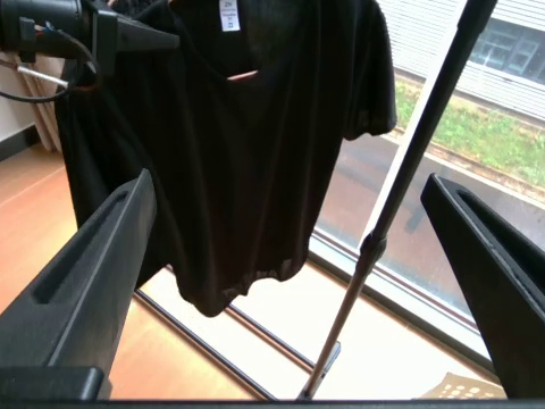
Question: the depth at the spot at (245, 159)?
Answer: Approx. 431 mm

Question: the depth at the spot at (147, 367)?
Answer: Approx. 1112 mm

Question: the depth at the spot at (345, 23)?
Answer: Approx. 363 mm

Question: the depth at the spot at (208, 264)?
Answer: Approx. 500 mm

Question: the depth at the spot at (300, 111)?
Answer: Approx. 411 mm

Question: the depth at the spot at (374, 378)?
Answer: Approx. 1131 mm

